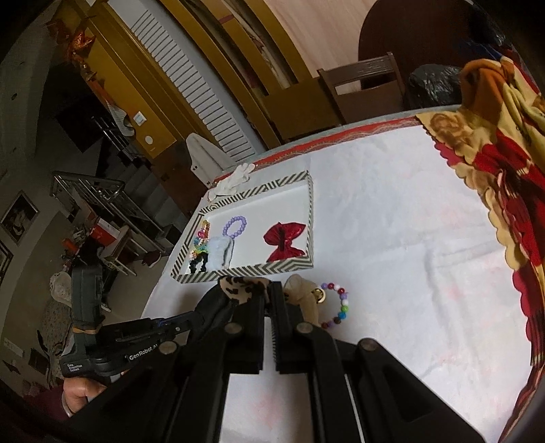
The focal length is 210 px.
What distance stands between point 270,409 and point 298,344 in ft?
0.728

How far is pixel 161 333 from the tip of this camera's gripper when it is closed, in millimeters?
130

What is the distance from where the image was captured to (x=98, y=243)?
2729mm

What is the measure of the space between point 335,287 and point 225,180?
54.6cm

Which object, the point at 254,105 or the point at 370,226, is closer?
the point at 370,226

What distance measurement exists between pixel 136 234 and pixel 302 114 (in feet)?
8.038

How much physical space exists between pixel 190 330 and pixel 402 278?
11.21 inches

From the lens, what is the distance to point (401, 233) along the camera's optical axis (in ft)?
0.885

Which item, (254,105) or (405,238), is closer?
(405,238)

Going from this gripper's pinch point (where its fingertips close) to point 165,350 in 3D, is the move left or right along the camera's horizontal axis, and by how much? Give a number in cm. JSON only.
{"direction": "left", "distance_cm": 3.8}

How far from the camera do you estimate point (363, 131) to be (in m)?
0.498

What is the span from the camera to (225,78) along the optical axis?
35.16 inches

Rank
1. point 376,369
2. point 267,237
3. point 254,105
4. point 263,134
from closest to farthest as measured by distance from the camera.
point 376,369
point 267,237
point 254,105
point 263,134

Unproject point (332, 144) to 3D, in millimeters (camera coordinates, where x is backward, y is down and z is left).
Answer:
(-533, -253, -197)

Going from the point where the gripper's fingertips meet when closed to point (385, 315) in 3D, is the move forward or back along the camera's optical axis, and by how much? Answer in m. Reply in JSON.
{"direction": "forward", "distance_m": 0.084}

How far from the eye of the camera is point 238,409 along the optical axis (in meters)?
0.214

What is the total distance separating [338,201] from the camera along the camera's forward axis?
38.2 centimetres

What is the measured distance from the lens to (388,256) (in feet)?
0.852

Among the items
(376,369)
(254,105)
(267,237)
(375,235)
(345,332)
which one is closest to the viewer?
(376,369)

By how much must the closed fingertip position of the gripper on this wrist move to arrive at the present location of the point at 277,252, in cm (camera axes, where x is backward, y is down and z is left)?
(-22.6, -0.4, -2.4)

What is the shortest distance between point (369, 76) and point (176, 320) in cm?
109.1

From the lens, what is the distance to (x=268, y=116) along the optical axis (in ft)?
3.534

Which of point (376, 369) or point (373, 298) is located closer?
point (376, 369)

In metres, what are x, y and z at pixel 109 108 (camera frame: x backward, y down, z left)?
(-0.909, -0.824, 1.015)

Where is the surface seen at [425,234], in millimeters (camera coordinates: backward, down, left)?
(-242, 3, -243)

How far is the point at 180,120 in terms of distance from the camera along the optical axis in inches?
42.10

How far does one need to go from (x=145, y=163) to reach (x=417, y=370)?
13.317 feet
